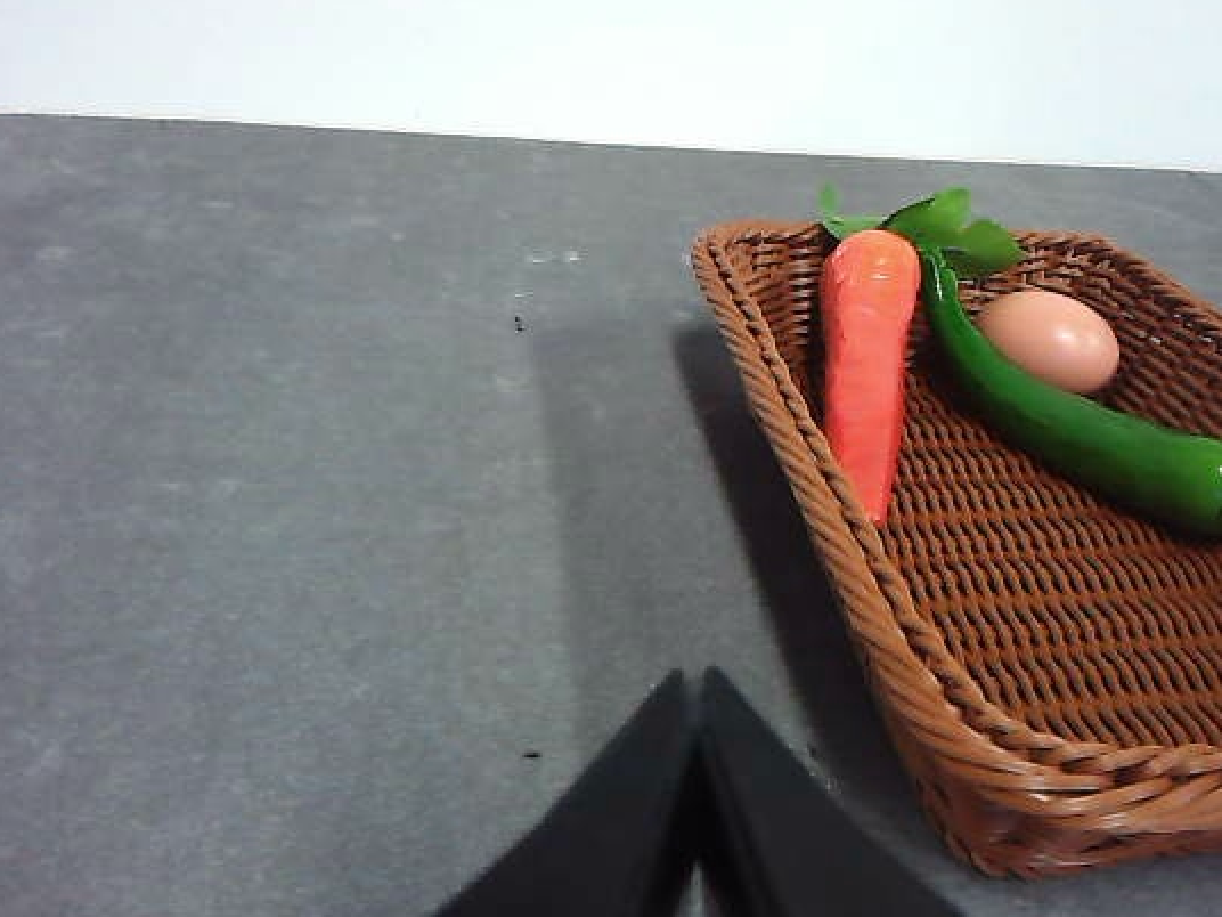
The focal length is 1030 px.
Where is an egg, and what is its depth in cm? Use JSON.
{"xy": [1049, 341], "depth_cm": 41.1}
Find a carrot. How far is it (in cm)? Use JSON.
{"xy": [867, 368], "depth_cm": 36.5}
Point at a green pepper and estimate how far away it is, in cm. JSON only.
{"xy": [1079, 432], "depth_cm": 37.1}
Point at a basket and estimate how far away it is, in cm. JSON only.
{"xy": [1090, 756], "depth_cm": 19.6}
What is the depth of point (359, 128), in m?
0.681
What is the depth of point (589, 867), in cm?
8.0
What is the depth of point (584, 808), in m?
0.089
